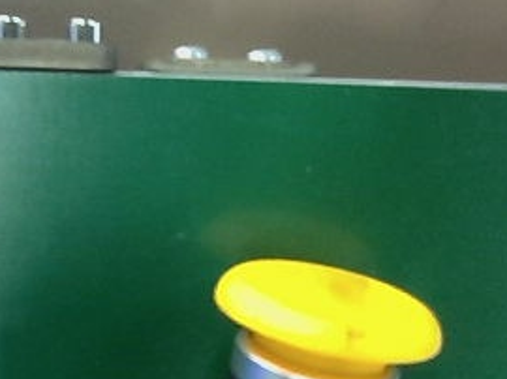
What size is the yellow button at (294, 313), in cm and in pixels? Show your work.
Physical size ≈ 4.1 cm
Edge pixels: (217, 291), (435, 353)
Apparent size = √((435 − 217)² + (353 − 291)²) = 227 px
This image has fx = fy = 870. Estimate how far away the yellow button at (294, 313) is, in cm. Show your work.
Depth = focal length × physical size ÷ apparent size = 870 × 4.1 ÷ 227 = 15.7 cm
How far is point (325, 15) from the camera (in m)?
0.236
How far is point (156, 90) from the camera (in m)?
0.166
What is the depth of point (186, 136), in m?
0.168
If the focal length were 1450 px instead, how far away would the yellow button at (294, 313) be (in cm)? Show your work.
Depth = focal length × physical size ÷ apparent size = 1450 × 4.1 ÷ 227 = 26.2 cm
